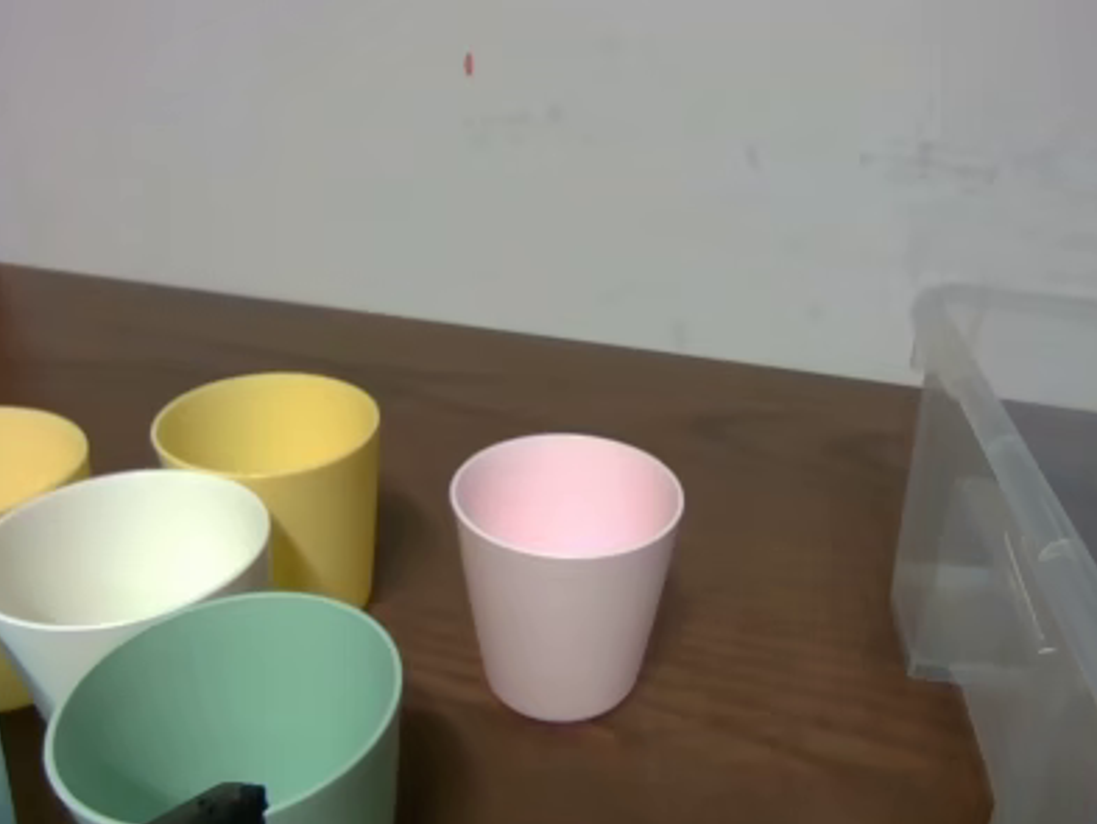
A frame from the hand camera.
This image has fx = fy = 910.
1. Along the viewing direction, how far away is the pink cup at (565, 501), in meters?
Approx. 0.342 m
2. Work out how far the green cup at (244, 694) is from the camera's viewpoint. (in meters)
Approx. 0.254 m
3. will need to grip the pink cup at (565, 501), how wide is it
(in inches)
Approx. 2.7 in
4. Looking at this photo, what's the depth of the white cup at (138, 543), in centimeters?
Approx. 29.1 cm
